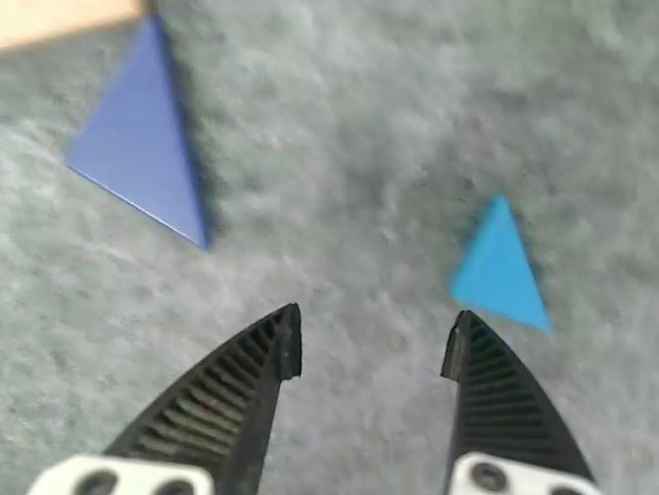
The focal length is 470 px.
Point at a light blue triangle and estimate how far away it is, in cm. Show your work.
Position in the image: (499, 271)
Edges: (450, 288), (530, 261)
Apparent size = √((530 − 450)² + (288 − 261)²) = 84 px
Physical size ≈ 2.5 cm
Depth = focal length × physical size ÷ apparent size = 470 × 2.5 ÷ 84 = 14.0 cm
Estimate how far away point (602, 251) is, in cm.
14.8
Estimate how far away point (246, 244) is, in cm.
14.7
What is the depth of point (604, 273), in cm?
15.0
